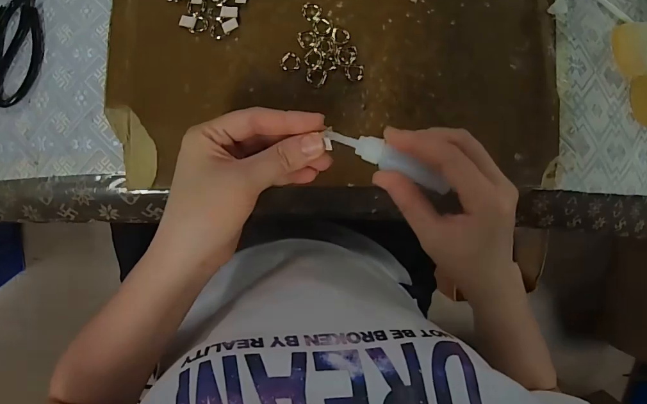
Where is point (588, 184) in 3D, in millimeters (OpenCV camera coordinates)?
(313, -23, 390)

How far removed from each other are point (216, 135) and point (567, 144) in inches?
14.31

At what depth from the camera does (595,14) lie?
374 mm

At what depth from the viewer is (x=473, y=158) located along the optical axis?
231 millimetres

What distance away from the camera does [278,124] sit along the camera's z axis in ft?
0.815

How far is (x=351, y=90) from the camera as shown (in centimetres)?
33.4

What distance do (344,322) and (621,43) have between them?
19.70 inches

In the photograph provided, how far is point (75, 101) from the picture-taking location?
11.97 inches

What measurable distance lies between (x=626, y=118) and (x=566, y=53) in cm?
13.8

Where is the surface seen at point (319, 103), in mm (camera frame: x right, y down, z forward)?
(-3, -84, 330)

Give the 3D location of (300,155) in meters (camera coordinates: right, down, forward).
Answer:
(-0.014, -0.029, 0.246)

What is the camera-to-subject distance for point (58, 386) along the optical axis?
25.0 cm

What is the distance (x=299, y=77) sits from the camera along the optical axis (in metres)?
0.324

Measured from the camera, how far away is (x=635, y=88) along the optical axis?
391 millimetres

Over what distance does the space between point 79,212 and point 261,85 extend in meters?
0.213

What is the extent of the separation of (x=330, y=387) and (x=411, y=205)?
0.126m

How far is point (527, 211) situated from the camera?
1.280ft
